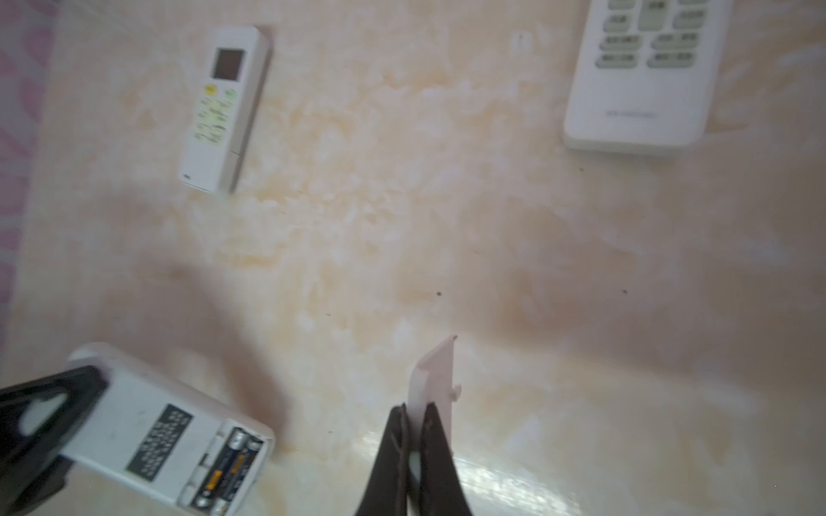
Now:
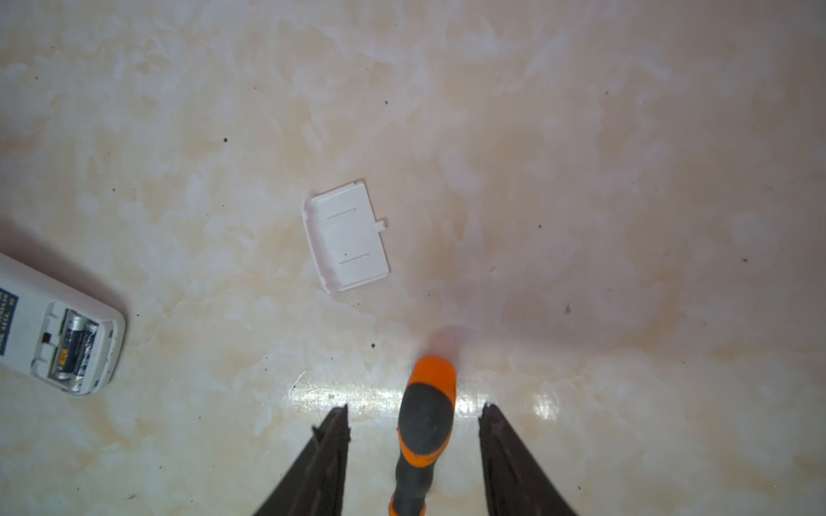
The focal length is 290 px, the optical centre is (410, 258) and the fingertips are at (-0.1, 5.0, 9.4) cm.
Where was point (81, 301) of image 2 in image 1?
[248, 421]
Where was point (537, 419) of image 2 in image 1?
out of view
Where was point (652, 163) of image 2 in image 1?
out of view
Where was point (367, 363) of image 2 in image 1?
out of view
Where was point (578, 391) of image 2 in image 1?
out of view
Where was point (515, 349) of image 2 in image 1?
out of view
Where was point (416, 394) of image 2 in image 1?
out of view
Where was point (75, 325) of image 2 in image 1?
[236, 444]
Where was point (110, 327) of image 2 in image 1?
[272, 448]
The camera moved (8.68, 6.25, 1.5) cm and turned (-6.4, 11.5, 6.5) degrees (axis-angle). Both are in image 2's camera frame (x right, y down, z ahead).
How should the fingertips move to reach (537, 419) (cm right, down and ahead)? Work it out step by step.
Match in image 1: out of view, so can't triangulate
Depth by eye ≈ 14.5 cm
Right of the camera ≈ 6.4 cm
Down from the camera ≈ 7.6 cm
Offset = (right, down, depth) - fingertips = (6.4, 7.6, 14.5) - (-0.1, 5.0, 9.4) = (6.5, 2.6, 5.1) cm
Between the fingers? no
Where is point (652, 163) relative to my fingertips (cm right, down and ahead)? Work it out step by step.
Match in image 1: out of view, so can't triangulate
Depth by eye ≈ 13.1 cm
Right of the camera ≈ 11.0 cm
Down from the camera ≈ -4.1 cm
Offset = (right, down, depth) - fingertips = (11.0, -4.1, 13.1) - (-0.1, 5.0, 9.4) = (11.1, -9.1, 3.7) cm
Between the fingers? no
